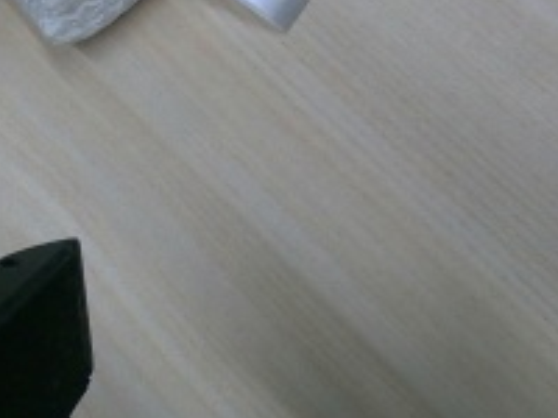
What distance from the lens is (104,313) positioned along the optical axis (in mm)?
146

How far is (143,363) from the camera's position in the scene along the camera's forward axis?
5.63 inches

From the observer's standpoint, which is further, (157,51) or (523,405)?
(157,51)

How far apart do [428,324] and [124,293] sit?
0.235ft

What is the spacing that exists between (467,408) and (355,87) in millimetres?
78

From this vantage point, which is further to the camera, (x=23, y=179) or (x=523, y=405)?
(x=23, y=179)

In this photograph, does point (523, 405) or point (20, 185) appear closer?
point (523, 405)

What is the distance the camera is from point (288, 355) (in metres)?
0.138

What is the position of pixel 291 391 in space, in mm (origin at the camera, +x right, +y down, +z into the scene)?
(3, 42, 137)

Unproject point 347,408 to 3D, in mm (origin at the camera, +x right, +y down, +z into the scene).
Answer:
(15, 45, 135)

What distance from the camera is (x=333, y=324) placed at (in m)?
0.138

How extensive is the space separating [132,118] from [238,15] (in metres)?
0.036

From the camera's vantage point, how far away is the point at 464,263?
0.443ft

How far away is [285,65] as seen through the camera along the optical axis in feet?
0.483

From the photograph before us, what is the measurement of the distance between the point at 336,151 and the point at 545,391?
7.1 centimetres

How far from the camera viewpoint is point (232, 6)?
0.496 ft

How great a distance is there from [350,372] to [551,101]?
0.077 m

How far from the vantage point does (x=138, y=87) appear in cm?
15.2

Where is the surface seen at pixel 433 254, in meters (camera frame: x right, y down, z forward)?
(0.035, 0.011, 0.136)

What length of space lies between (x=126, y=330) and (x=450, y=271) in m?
0.077

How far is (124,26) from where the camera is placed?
0.155m
